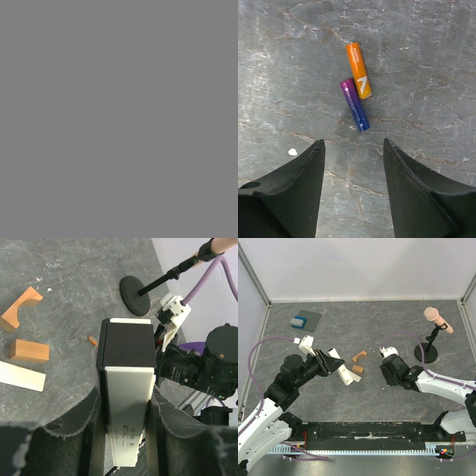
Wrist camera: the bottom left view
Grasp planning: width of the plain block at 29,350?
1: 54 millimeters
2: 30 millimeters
2
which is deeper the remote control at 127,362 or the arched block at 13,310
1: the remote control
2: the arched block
2
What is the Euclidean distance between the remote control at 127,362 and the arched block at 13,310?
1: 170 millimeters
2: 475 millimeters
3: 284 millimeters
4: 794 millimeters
3
